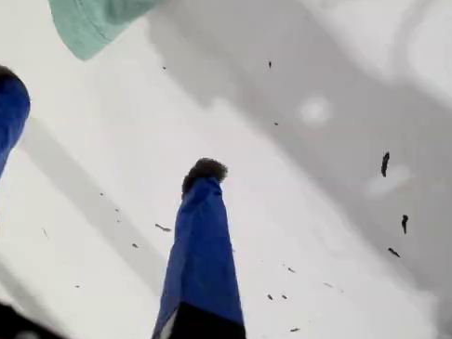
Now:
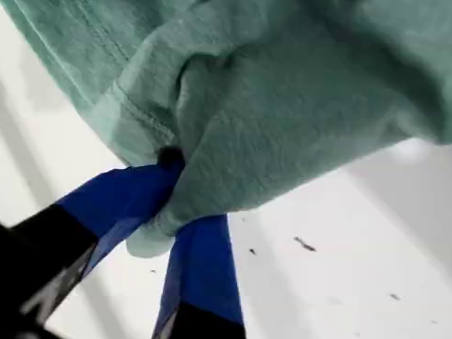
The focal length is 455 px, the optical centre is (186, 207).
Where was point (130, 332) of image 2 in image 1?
out of view
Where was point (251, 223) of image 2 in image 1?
[126, 203]
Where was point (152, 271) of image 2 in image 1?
[79, 273]
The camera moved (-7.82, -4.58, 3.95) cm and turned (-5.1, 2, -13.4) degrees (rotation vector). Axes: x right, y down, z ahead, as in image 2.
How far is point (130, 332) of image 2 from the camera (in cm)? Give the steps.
Match in image 1: out of view, so can't triangulate
Depth ~ 37.8 cm
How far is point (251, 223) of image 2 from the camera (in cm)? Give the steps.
Match in image 1: (126, 203)
Lens distortion: small
Corrected for the turn = (126, 203) rotated by (5.1, -2, 13.4) degrees = (117, 147)
Disparity in x = 117 - 251 = -134 px
Pixels from centre = 117 - 186 = -69 px
Depth = (focal length * move right - pixels from centre * move ahead) / disparity = (455 * (-7.82) - (-69) * 3.95) / (-134) = (-3558.1 - (-272.55)) / (-134) = -3285.55 / (-134) = 24.5 cm
